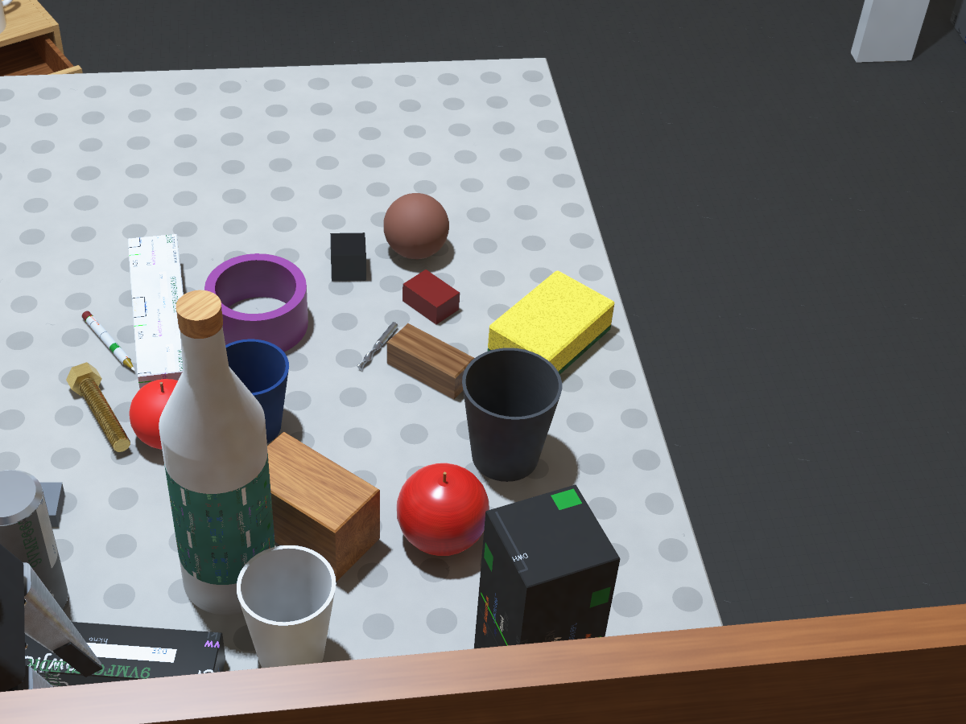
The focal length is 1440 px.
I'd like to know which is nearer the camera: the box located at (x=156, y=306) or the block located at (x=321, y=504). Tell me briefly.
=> It looks like the block is nearer.
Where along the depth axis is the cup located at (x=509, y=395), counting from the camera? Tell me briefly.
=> It's roughly 1.27 meters from the lens.
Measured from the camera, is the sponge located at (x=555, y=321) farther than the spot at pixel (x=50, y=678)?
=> yes
